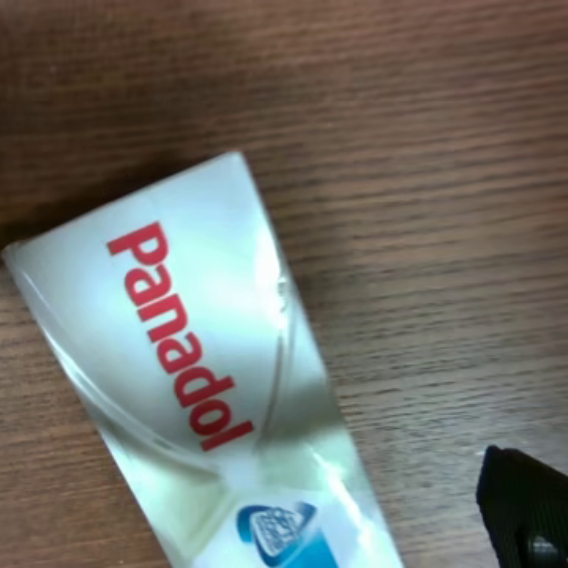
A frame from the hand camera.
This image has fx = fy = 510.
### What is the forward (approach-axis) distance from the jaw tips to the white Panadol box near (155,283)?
Approximately 1.8 centimetres.

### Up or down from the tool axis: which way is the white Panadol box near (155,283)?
Shift up.

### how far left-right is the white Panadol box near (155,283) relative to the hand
Should be 1.8 centimetres left.

